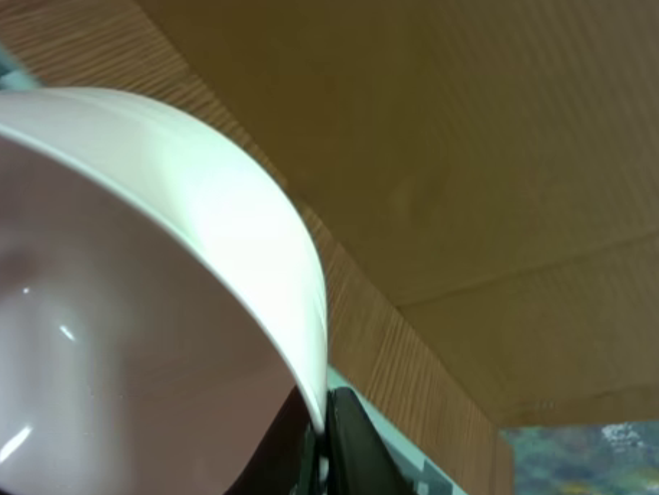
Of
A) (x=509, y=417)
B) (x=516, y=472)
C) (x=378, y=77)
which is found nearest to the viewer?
(x=378, y=77)

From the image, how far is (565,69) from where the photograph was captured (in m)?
0.29

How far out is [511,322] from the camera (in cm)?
43.2

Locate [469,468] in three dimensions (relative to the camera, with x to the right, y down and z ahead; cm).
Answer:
(13.6, 21.5, 46.1)

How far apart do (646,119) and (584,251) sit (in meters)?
0.11

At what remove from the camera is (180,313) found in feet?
0.46

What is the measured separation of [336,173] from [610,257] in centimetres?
22.3

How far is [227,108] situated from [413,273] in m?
0.22

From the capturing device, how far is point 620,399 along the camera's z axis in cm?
45.2

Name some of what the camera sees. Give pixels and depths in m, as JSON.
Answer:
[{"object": "cup", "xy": [80, 272], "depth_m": 0.136}]

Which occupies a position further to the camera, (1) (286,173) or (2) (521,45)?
(1) (286,173)

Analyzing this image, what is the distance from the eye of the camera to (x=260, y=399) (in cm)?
13.1

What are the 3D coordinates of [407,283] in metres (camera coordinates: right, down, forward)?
(0.072, 0.033, 0.438)

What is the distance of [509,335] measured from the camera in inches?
17.43

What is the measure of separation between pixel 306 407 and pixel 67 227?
0.09 m

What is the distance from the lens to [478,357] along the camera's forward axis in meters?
0.47

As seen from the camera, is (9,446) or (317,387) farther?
(9,446)

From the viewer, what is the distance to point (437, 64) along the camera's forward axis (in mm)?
311
